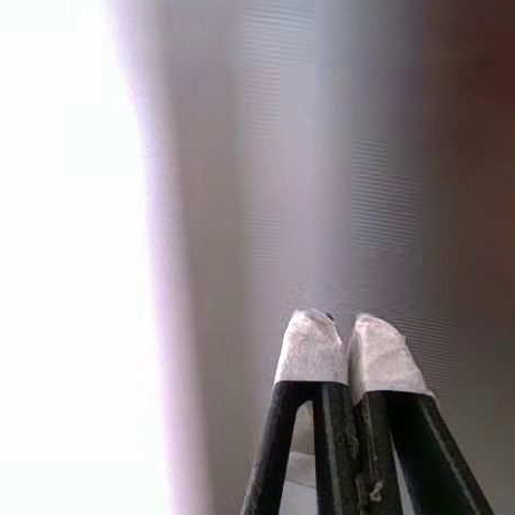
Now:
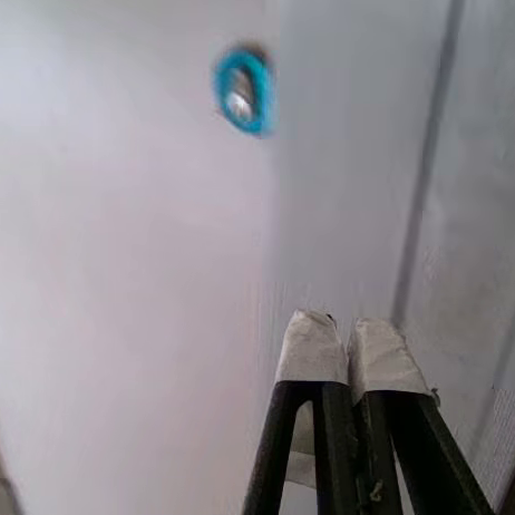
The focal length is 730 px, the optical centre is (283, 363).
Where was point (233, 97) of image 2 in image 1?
out of view
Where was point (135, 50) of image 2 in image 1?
out of view
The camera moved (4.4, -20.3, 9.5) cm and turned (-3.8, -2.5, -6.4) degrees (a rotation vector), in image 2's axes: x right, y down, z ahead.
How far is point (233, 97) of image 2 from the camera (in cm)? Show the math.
Same point in image 1: out of view, so can't triangulate
Estimated depth ≈ 42.3 cm
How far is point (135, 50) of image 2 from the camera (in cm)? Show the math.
Same point in image 1: out of view, so can't triangulate
Estimated depth ≈ 46.6 cm
